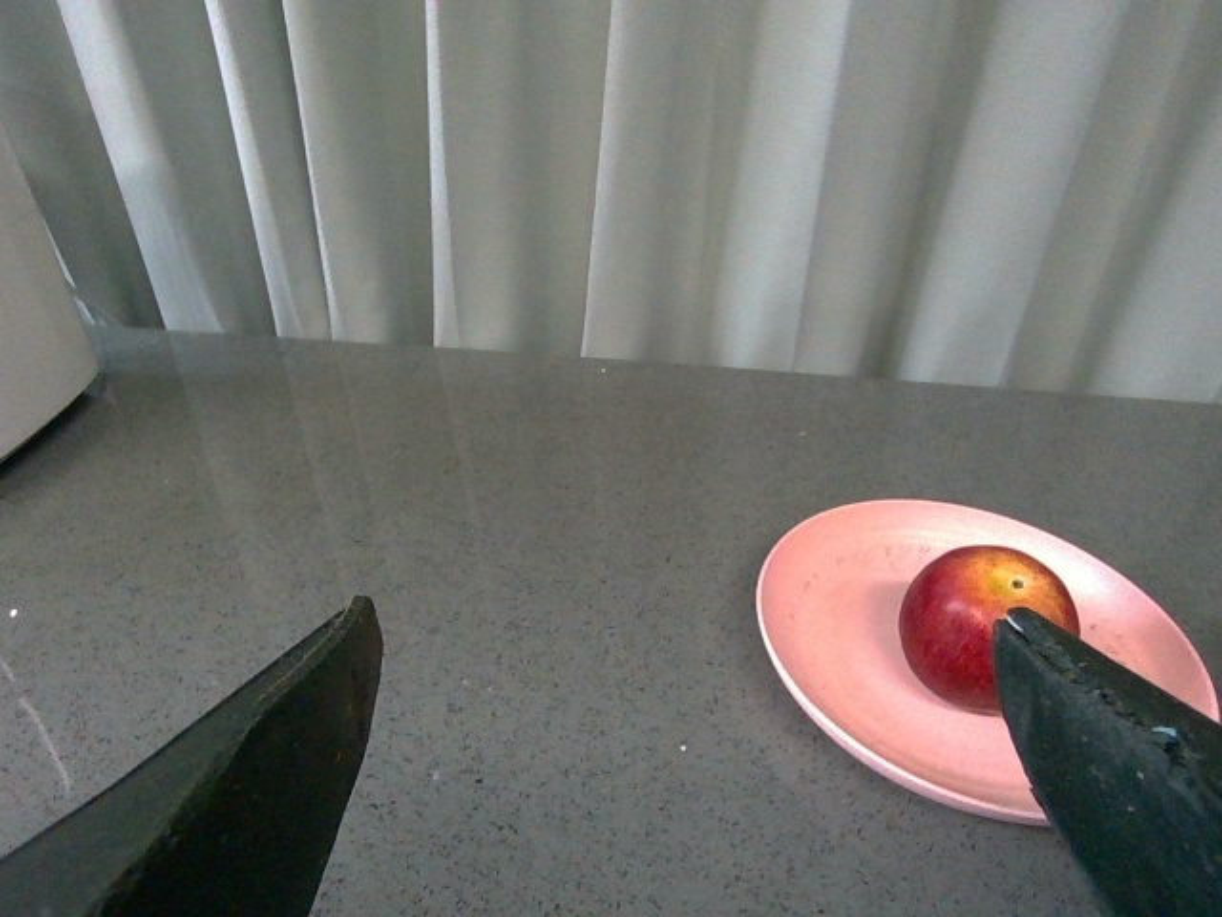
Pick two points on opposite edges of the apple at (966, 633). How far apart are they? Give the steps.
Physical size ≈ 8.2 cm
Edge pixels: (919, 679), (1042, 561)
Size in the image = √((1042 - 919)² + (679 - 561)²) = 170 px
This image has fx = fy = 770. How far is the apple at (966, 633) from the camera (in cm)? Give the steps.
Distance from the camera = focal length × physical size / size in the image = 770 × 8.2 / 170 = 37.1 cm
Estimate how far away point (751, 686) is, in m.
0.399
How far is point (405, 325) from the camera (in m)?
0.790
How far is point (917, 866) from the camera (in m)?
0.318
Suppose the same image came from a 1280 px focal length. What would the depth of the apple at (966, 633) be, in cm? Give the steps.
Distance from the camera = focal length × physical size / size in the image = 1280 × 8.2 / 170 = 61.7 cm
